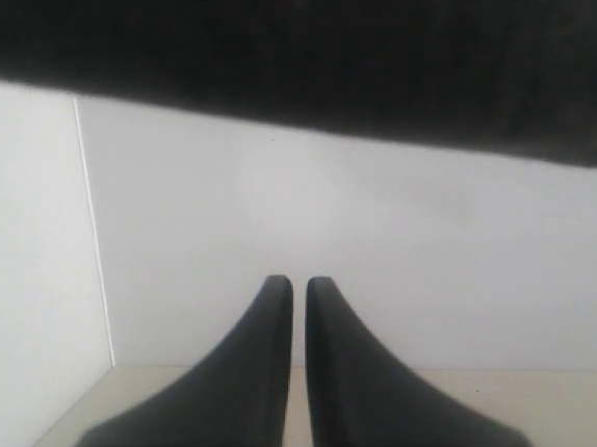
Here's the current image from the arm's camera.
Question: What is the distance between the camera and point (327,183), in m?
Answer: 0.698 meters

Question: Give the 3D distance separating point (334,331) and point (31,286). Answer in m.
Answer: 0.637 meters

Question: Could you estimate how far point (256,372) is from the camera, in m?
Answer: 0.074 meters

Question: Let me know the depth of point (24,129). Answer in m.
Answer: 0.624 meters

Question: Could you estimate how far point (334,331) is from the camera, in m?
Answer: 0.090 meters

